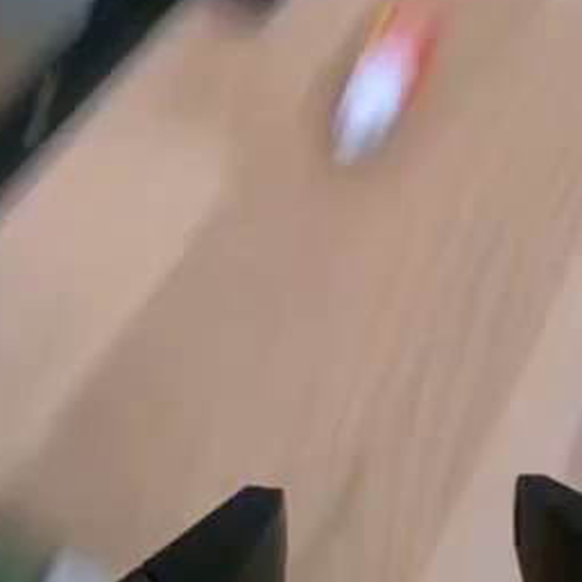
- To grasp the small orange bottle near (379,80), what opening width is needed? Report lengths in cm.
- 1.9 cm
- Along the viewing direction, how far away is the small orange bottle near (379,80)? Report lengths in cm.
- 21.0 cm
